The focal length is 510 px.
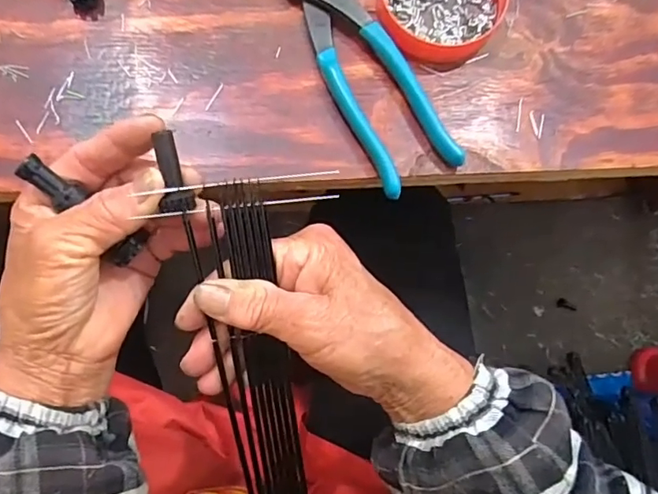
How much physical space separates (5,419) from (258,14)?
27.7cm

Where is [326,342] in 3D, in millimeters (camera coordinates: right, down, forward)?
(-1, 44, 229)

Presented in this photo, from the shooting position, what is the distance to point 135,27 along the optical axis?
0.330 m

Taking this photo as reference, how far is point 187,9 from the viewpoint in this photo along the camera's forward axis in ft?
1.106

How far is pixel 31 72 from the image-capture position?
31.5cm

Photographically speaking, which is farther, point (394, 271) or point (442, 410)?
point (394, 271)

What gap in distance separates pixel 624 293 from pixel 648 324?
82 mm

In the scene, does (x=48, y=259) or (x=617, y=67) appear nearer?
(x=48, y=259)

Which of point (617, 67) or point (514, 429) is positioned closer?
point (514, 429)

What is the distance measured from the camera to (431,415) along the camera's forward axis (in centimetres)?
25.6

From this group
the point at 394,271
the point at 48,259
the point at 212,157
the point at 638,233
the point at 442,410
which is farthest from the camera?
the point at 638,233

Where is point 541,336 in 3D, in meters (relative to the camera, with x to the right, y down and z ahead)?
(0.453, 0.196, 1.103)

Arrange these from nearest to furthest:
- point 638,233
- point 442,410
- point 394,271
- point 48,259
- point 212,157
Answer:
1. point 48,259
2. point 442,410
3. point 212,157
4. point 394,271
5. point 638,233

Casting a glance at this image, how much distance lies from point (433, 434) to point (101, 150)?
0.219 m

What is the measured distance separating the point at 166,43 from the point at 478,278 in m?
0.952

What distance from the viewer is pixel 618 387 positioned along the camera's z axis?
1.076 m

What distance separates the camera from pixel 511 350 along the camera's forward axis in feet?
3.561

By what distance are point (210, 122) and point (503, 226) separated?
940 millimetres

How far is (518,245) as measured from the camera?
113.9 centimetres

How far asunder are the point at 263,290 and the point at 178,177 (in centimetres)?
6.7

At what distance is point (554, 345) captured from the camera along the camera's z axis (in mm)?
1094

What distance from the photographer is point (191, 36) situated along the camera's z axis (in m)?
0.332

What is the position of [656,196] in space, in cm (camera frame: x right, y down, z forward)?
(69.3, -10.1, 114.2)
